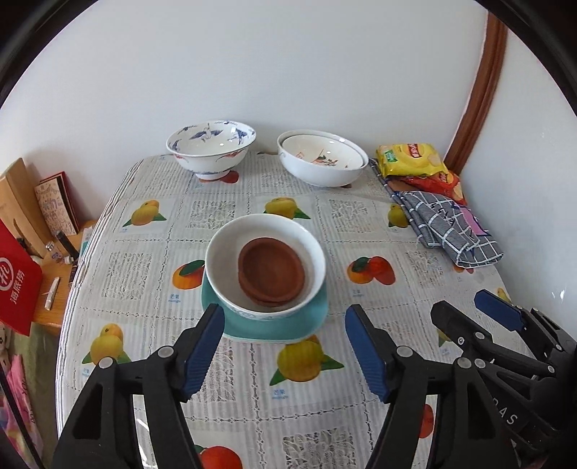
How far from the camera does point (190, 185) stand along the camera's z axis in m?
0.397

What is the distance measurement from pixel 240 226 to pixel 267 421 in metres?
0.218

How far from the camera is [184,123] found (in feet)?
1.400

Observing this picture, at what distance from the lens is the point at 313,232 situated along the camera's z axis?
1.169 ft

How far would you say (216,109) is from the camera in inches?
16.61

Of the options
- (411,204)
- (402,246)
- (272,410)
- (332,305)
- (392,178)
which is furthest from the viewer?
(392,178)

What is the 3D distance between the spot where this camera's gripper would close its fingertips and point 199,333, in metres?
0.058

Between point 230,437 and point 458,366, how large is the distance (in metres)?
0.218

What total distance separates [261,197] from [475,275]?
48.0 cm

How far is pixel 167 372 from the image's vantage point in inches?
2.50

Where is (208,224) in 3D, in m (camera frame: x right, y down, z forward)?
(-0.120, -0.042, 0.336)

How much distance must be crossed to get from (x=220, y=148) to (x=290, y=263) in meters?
0.357

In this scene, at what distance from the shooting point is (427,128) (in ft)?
1.663

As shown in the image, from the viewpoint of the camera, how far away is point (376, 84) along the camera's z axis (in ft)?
1.339

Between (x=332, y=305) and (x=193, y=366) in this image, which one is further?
(x=332, y=305)

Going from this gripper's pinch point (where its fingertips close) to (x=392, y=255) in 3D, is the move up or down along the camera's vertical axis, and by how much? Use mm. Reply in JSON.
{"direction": "up", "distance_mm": 28}

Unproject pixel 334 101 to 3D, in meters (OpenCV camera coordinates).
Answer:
(0.122, -0.368, 0.446)

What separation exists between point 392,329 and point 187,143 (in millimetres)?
518

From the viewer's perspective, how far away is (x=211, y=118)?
0.435 metres

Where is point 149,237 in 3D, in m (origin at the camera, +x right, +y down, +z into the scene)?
(-0.215, -0.021, 0.305)

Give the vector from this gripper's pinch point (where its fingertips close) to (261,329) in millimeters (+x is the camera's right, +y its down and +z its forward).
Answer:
(-24, 44, 82)

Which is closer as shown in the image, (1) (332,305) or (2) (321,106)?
(1) (332,305)

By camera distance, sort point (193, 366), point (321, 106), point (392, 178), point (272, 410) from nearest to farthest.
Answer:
point (193, 366)
point (272, 410)
point (321, 106)
point (392, 178)

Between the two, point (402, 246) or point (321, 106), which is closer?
point (402, 246)

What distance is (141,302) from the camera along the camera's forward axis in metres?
0.241

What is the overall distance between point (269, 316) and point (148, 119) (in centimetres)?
53.2

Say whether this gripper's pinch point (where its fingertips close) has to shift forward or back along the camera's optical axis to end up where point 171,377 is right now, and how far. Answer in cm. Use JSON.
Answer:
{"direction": "back", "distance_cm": 6.8}
